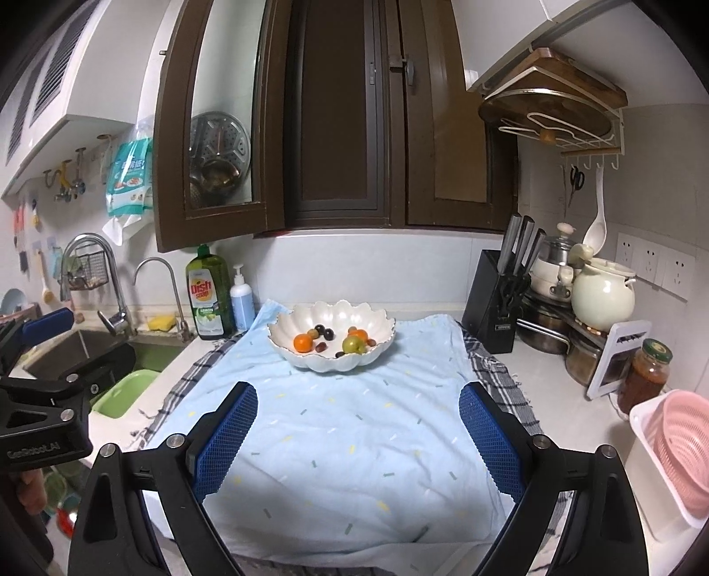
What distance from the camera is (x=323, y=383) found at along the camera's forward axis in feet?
1.659

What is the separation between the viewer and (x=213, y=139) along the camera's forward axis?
0.556 m

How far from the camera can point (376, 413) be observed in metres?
0.429

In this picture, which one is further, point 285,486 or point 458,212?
point 458,212

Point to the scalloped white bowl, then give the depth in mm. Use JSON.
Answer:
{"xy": [284, 337], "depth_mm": 628}

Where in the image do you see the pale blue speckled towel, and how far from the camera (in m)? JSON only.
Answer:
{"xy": [355, 443], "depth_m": 0.367}

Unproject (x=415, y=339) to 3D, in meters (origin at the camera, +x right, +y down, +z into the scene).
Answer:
(0.140, 0.085, 0.659)

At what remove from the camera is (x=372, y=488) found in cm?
28.8

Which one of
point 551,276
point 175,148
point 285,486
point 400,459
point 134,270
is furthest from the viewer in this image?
point 134,270

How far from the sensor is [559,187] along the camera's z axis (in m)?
0.584

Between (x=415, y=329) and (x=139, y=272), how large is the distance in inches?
36.29

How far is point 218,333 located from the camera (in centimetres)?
66.2

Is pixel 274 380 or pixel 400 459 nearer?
pixel 400 459

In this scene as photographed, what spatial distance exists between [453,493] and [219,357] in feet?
1.818

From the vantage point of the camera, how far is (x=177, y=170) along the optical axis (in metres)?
0.413

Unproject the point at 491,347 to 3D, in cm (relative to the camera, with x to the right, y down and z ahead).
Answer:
(31.6, 10.2, 58.9)

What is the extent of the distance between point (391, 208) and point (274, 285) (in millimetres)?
392

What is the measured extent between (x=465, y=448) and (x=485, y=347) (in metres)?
0.312

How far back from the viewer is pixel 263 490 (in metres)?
0.276
